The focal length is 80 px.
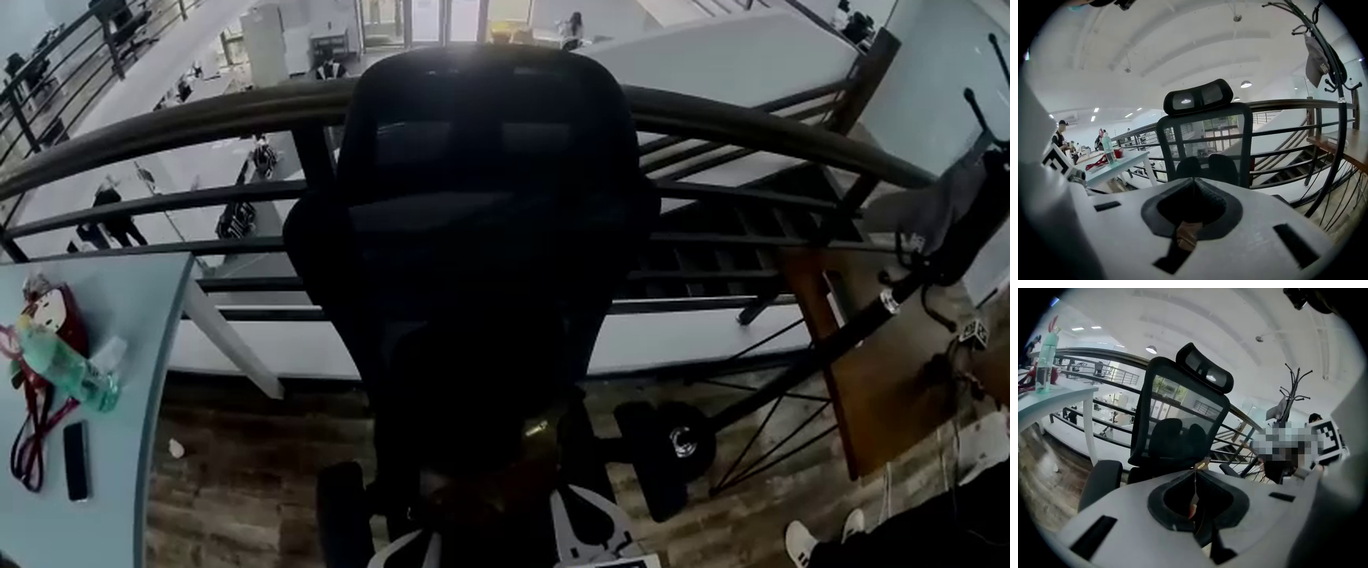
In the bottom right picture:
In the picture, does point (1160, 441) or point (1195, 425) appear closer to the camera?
point (1160, 441)

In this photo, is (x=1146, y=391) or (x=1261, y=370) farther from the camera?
(x=1261, y=370)

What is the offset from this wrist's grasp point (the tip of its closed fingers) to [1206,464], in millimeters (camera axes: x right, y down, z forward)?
(52, 127, 276)

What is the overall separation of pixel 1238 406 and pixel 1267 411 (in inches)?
143.14

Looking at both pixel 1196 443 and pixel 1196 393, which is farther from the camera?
pixel 1196 443

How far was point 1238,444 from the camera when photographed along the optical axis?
1.086 meters

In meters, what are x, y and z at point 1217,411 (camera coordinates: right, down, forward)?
(0.147, -0.100, 0.498)

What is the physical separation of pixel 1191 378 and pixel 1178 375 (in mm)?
69

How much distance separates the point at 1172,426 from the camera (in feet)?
1.259

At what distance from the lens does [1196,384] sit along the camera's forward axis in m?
0.392

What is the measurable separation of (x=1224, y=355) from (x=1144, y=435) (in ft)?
14.614

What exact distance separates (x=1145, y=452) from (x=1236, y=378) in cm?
463.1

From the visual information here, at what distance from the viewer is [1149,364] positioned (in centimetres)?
26.3

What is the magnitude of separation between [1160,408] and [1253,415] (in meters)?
4.621

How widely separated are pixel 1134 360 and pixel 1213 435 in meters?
0.731

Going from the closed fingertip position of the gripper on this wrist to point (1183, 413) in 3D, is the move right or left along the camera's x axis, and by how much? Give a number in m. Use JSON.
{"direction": "left", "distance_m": 0.056}

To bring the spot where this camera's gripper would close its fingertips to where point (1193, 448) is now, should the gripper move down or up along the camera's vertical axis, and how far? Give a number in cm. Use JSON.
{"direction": "down", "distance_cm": 6.8}

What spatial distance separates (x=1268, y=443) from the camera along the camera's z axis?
0.436ft

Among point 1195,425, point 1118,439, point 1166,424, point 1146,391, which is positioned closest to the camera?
point 1146,391

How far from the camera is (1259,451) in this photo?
14.8 cm

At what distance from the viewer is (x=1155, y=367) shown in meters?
0.278

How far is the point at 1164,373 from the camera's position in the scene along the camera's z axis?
305 millimetres

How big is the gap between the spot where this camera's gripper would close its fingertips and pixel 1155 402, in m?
0.317

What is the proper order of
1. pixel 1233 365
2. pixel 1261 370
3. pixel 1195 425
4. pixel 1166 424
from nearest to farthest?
1. pixel 1166 424
2. pixel 1195 425
3. pixel 1261 370
4. pixel 1233 365

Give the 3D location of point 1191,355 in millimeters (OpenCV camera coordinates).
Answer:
(-10, -345, 315)

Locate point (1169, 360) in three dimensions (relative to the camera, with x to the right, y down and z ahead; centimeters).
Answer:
(-10.9, -30.0, 29.9)

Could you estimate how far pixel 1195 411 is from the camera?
43.0 centimetres
